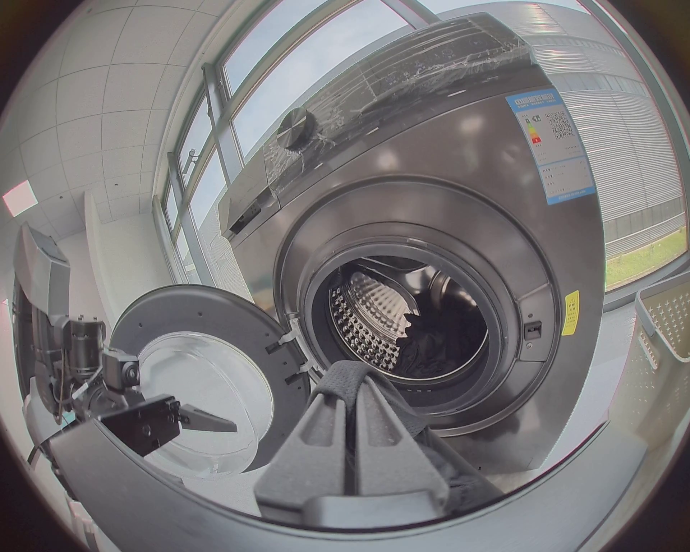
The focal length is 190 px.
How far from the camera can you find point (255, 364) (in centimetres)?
31.1

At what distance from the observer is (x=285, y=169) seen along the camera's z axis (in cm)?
22.8

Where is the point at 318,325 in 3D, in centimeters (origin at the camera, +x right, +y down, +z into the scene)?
(-5.3, 9.5, 34.3)

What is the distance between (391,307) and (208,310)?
1.554ft

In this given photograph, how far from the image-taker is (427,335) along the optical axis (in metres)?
0.38

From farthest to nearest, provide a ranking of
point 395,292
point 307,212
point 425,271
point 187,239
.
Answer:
point 187,239, point 395,292, point 425,271, point 307,212

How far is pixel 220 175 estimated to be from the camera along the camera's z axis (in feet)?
4.71

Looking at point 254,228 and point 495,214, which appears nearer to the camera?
point 495,214

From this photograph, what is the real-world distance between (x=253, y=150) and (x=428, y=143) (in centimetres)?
150.2

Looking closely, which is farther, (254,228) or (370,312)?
(370,312)

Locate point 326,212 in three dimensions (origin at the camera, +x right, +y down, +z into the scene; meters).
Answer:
(-0.027, -0.083, 0.240)

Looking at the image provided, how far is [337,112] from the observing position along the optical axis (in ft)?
0.56

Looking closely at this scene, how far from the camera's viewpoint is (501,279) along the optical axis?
0.17m

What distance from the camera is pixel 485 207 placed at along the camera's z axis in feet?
0.48

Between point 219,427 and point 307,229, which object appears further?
point 307,229

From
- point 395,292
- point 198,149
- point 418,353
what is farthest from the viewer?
point 198,149

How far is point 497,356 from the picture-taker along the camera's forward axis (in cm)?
18.4

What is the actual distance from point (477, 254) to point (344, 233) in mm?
161

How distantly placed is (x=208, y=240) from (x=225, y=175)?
3.734 ft

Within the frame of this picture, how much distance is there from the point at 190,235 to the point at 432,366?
2.84m

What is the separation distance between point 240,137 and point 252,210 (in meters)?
1.51

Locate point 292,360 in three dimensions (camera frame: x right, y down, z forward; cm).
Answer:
(-10.5, 16.6, 33.7)

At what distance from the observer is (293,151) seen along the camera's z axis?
21.5 centimetres
